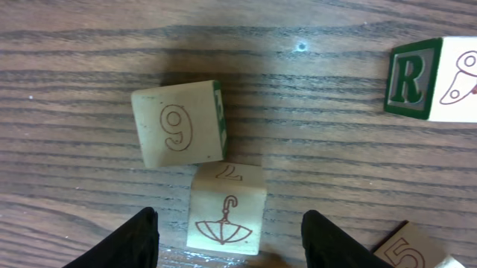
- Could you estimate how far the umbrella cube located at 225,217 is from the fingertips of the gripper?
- 0.5 cm in a straight line.
